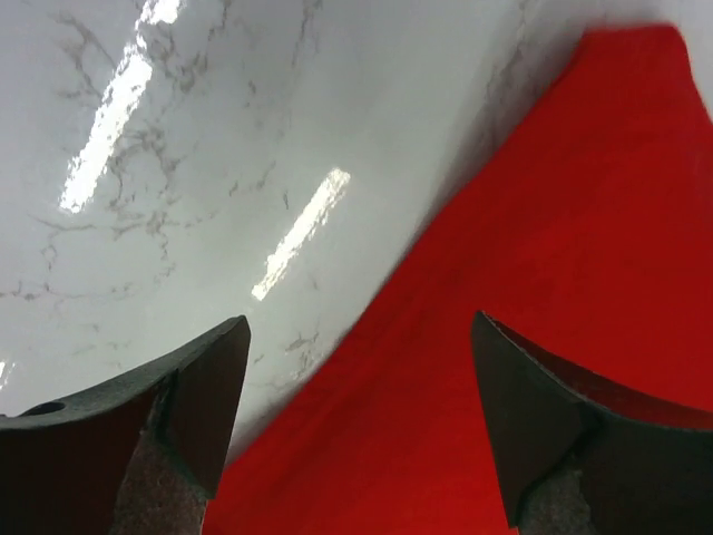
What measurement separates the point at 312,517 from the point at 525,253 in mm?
198

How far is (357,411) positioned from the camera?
9.79 inches

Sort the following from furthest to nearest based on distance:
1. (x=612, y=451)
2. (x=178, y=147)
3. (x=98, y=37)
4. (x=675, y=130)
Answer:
(x=675, y=130), (x=178, y=147), (x=98, y=37), (x=612, y=451)

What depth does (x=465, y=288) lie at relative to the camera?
8.75 inches

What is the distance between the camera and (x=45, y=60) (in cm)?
13.6

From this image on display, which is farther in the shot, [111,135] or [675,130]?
[675,130]

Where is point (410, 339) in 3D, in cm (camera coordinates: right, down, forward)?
(2.6, 3.7, 23.4)

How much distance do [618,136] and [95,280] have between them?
0.233 meters

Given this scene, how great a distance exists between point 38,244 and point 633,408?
0.199 meters

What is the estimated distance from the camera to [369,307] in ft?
0.742

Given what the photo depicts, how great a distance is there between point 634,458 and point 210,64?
0.157 meters

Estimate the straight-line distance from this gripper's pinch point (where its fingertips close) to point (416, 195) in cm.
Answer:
7.3

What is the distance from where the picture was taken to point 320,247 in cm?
19.9

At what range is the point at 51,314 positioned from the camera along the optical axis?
0.187 meters

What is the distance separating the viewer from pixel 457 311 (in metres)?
0.226

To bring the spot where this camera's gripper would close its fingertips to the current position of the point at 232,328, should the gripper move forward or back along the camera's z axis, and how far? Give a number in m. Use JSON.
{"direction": "back", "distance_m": 0.021}

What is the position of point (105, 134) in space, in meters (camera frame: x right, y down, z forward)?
(-0.090, -0.047, 0.152)

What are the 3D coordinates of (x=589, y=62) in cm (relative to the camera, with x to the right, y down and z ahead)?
(9.1, -8.2, 17.3)

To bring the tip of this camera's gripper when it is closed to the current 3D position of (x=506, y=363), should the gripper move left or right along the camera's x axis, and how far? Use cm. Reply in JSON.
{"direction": "right", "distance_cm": 3.8}

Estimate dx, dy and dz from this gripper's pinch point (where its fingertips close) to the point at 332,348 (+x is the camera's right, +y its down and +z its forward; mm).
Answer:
(-15, 24, 88)

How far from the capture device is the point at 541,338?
8.96 inches

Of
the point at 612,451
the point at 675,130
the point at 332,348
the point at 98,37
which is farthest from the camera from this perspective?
the point at 332,348

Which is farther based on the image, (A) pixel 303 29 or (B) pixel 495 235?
(B) pixel 495 235

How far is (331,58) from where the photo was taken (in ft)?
0.507

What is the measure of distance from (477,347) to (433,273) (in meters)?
0.082

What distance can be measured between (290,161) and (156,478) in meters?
0.123
